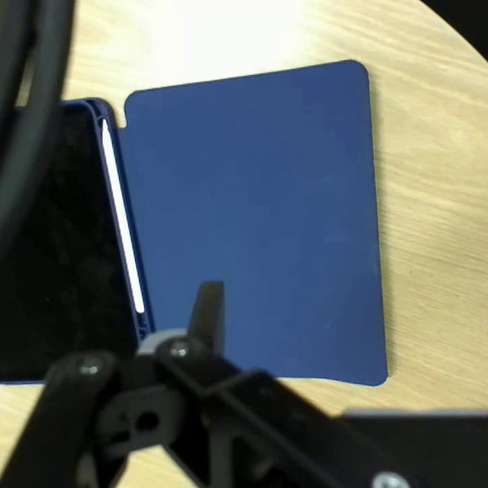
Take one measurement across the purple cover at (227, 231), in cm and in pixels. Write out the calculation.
Actual span ≈ 19.6 cm
Endpoints: (135, 238), (376, 222)
Span in pixels = √((376 − 135)² + (238 − 222)²) = 242 px
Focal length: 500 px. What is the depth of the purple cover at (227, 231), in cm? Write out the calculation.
Depth = focal length × actual span / span in pixels = 500 × 19.6 / 242 = 40.5 cm
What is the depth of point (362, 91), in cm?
35.5
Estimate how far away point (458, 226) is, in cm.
38.7
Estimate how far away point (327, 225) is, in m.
0.388
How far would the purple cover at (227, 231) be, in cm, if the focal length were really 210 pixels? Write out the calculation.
Depth = focal length × actual span / span in pixels = 210 × 19.6 / 242 = 17.0 cm
